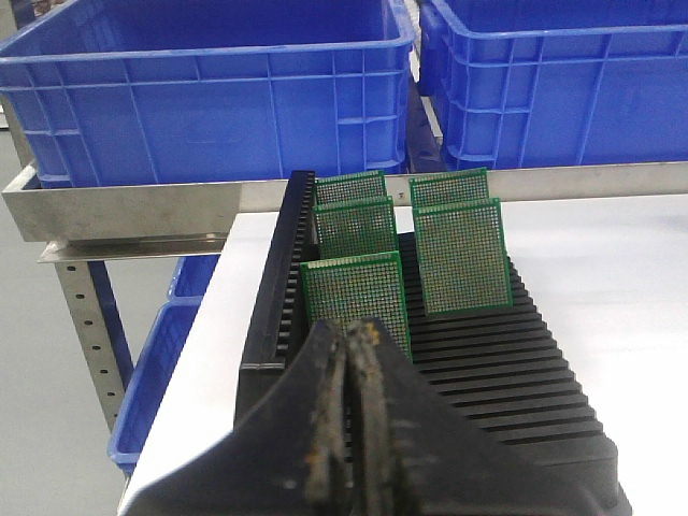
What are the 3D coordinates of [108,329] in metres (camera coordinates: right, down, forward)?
(-0.365, 0.147, 0.818)

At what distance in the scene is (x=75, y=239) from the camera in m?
0.61

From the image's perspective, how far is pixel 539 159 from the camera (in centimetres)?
58.5

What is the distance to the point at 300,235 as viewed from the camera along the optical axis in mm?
342

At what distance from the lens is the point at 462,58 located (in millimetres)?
526

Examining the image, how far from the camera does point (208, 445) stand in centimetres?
31.2

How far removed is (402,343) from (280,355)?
0.324ft

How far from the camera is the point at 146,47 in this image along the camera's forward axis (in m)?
0.80

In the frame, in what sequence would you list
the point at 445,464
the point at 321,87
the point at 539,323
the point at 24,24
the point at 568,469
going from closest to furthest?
the point at 445,464
the point at 568,469
the point at 539,323
the point at 321,87
the point at 24,24

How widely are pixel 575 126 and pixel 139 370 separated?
0.73m

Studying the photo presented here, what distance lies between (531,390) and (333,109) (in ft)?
1.13

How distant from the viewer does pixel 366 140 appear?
1.847ft

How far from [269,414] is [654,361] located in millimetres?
360

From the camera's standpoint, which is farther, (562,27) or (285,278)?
(562,27)

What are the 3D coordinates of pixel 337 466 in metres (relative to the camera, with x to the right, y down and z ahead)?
(-0.001, 0.032, 0.074)

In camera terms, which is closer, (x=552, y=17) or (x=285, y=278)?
(x=285, y=278)

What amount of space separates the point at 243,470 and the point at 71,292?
814 millimetres

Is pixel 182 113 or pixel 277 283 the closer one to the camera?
pixel 277 283

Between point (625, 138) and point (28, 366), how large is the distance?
146.9cm

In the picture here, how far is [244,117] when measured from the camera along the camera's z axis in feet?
1.79

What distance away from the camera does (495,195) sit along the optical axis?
0.59 metres

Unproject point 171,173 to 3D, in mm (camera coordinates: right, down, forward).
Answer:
(-191, -67, 584)

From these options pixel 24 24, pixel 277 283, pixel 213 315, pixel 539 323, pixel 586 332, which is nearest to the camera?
pixel 277 283
